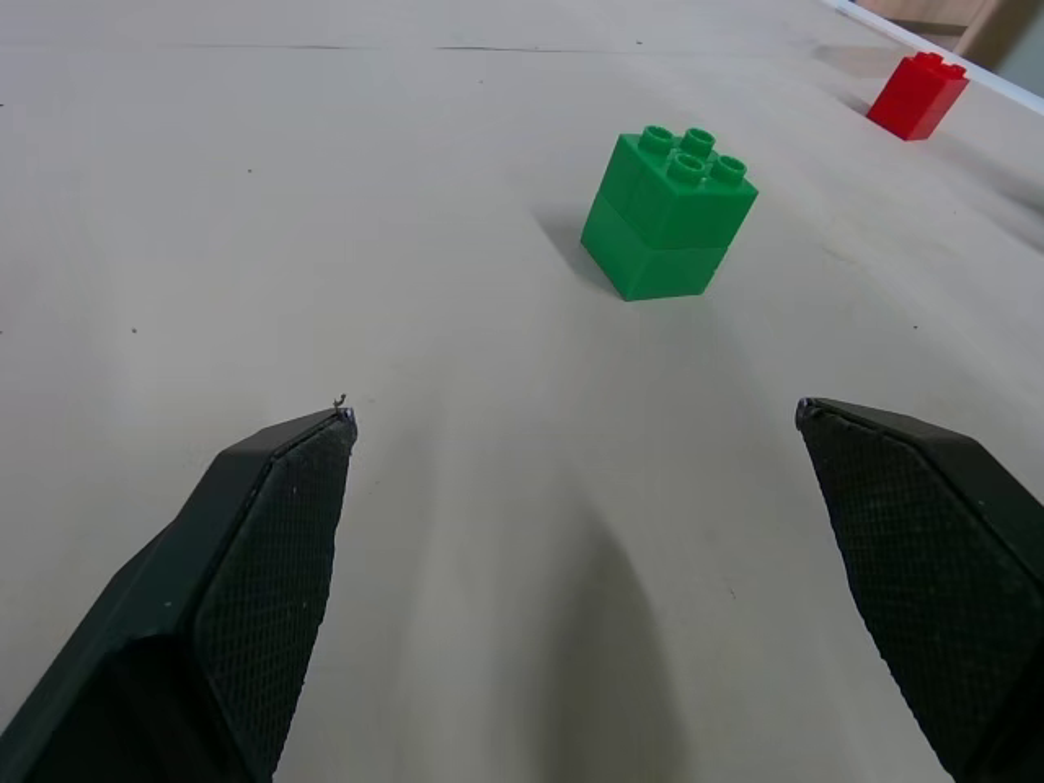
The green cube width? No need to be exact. 42 mm
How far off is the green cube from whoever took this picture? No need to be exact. 173 mm
